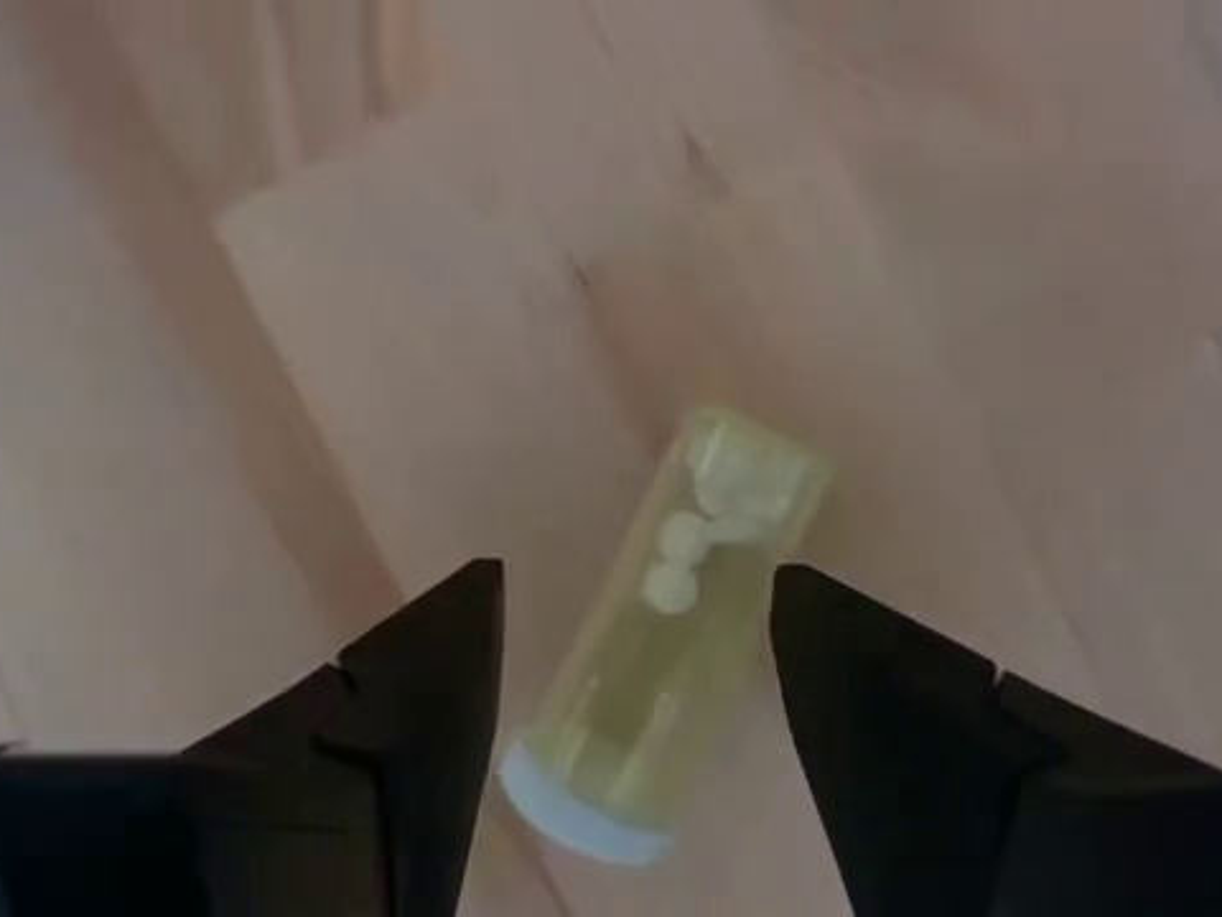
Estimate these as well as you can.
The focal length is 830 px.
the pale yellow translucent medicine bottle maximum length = 0.074 metres.
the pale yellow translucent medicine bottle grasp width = 0.027 metres.
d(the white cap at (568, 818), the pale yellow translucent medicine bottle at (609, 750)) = 0.013 metres.
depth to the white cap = 0.132 metres.
